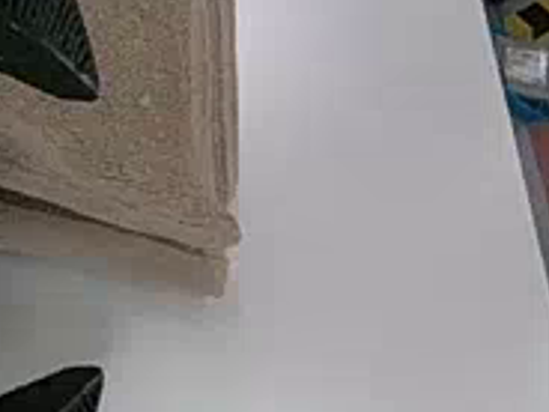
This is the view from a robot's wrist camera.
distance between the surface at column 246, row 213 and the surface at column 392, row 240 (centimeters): 9
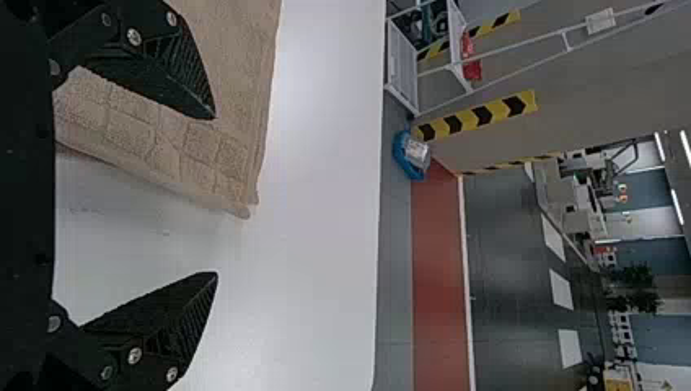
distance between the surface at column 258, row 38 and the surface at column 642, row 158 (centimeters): 1320
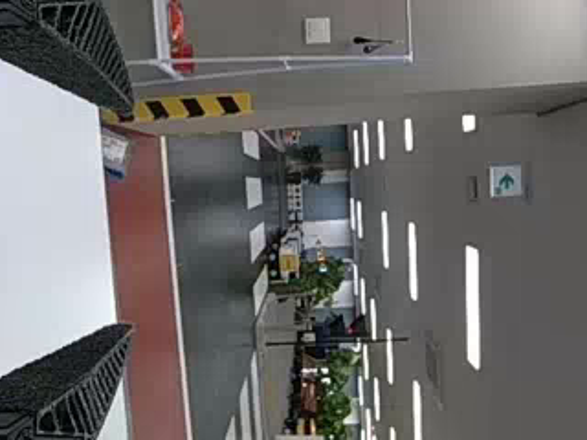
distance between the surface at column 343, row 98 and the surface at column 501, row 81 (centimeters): 78
